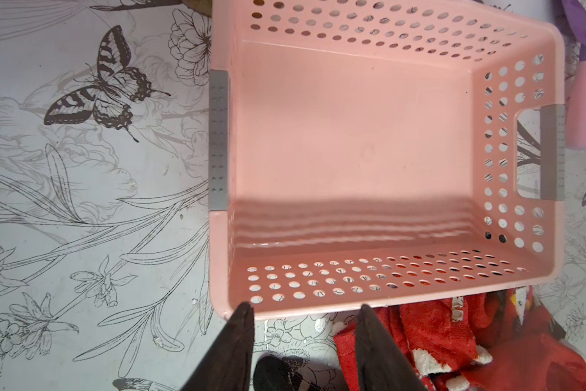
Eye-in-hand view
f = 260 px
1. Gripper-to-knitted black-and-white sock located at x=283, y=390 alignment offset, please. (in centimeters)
1.9 left, 17.6 down
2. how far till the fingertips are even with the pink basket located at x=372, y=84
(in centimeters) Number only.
21.8
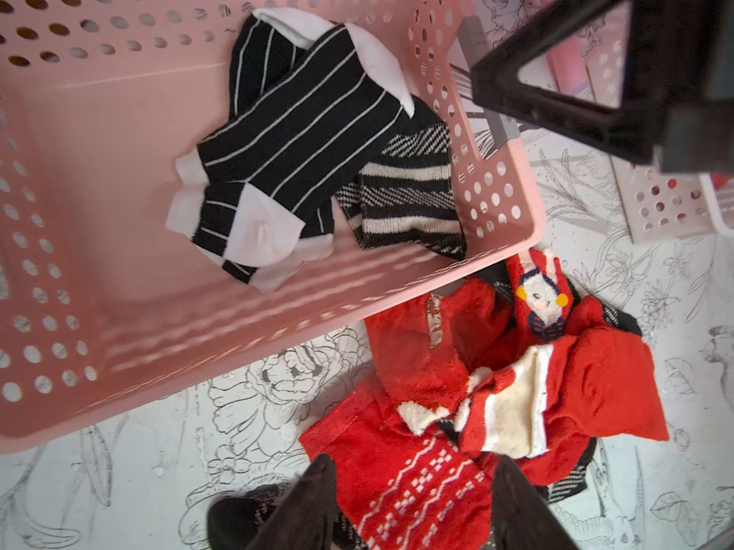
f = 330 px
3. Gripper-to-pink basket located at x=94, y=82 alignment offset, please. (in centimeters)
21.4 left, 10.4 up
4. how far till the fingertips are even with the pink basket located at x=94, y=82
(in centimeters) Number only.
19.1
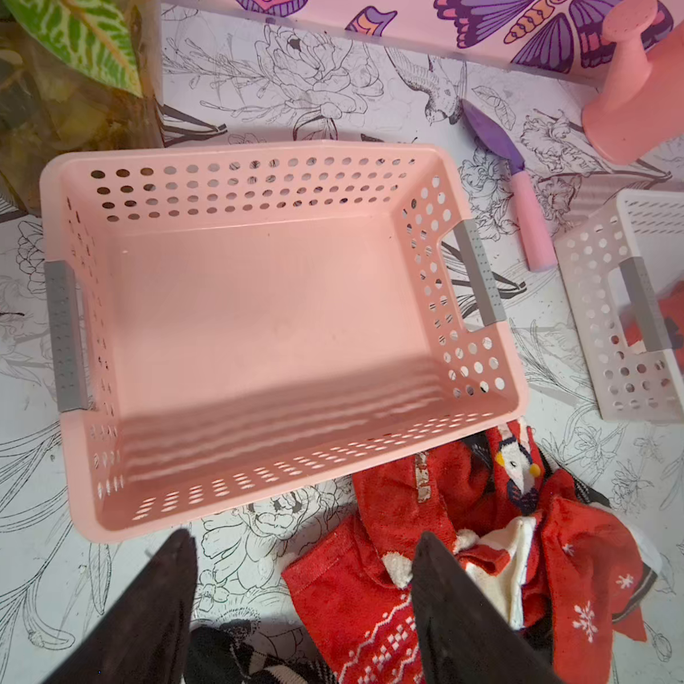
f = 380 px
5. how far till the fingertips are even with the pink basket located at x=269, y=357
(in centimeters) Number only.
21.0
